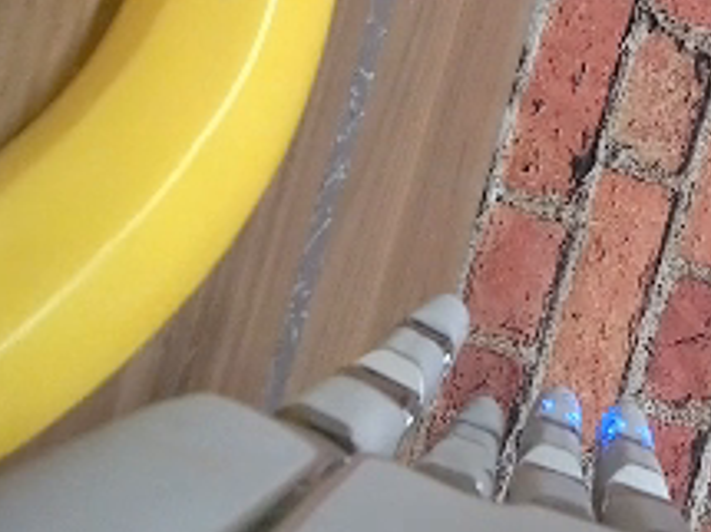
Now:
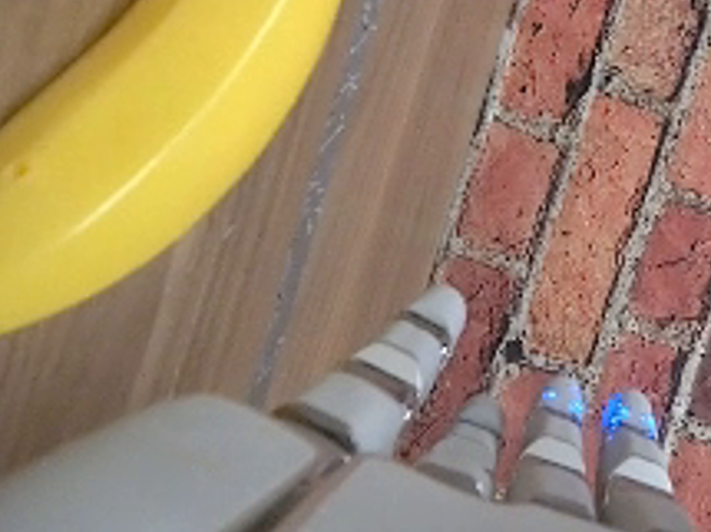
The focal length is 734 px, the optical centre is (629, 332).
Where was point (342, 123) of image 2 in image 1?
[328, 219]
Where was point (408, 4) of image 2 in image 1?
[400, 89]
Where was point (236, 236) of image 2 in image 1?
[202, 355]
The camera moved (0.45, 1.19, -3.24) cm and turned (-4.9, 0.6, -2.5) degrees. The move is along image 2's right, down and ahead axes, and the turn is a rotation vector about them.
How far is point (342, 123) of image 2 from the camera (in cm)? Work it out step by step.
Same point in image 1: (328, 219)
Lens distortion: small, but non-square pixels can throw off triangulation
Depth by eye: about 29.9 cm
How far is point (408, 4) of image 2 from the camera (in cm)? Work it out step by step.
Same point in image 1: (400, 89)
Lens distortion: small, but non-square pixels can throw off triangulation
Depth by eye: about 33.3 cm
